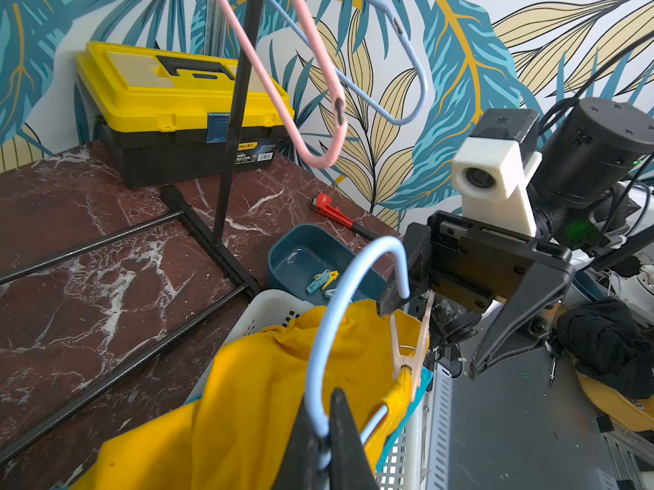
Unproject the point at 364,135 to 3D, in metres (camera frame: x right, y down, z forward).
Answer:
(0.097, -0.266, 0.712)

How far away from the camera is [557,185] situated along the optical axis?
0.724 ft

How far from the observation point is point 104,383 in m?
0.321

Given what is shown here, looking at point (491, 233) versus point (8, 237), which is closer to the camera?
point (491, 233)

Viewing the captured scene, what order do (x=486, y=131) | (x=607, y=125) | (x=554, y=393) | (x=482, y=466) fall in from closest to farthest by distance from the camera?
1. (x=486, y=131)
2. (x=607, y=125)
3. (x=482, y=466)
4. (x=554, y=393)

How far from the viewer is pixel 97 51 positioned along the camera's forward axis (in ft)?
1.393

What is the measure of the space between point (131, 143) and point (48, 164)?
0.610 ft

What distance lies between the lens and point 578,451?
56.1 centimetres

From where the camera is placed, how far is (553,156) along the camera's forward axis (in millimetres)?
218

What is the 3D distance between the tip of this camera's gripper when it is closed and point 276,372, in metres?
0.213

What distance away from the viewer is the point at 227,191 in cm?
40.8

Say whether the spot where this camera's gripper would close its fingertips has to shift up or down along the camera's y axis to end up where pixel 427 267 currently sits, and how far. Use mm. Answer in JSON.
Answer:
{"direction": "up", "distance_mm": 31}

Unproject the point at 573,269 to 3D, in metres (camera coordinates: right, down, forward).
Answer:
(0.156, 0.015, 0.177)

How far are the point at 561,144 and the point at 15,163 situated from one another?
30.11 inches

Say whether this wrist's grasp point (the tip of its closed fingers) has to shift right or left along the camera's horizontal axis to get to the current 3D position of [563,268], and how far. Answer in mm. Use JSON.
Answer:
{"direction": "right", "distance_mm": 152}

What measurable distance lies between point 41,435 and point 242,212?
0.418m

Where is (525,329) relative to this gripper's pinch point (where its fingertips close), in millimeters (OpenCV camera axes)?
(141, 6, 101)

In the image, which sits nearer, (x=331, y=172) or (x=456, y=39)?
(x=456, y=39)

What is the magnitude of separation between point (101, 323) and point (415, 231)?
0.422 meters

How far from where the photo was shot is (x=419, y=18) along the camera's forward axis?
542 millimetres

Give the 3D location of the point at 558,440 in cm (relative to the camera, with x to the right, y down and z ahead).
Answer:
(46.5, 36.8, 56.0)

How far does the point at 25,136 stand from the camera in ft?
1.512

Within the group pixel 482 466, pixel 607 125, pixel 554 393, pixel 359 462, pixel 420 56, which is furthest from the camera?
pixel 554 393

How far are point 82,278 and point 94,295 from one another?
0.032 metres

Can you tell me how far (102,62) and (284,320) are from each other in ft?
1.520

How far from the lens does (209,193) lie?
0.589 metres

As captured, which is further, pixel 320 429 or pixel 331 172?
pixel 331 172
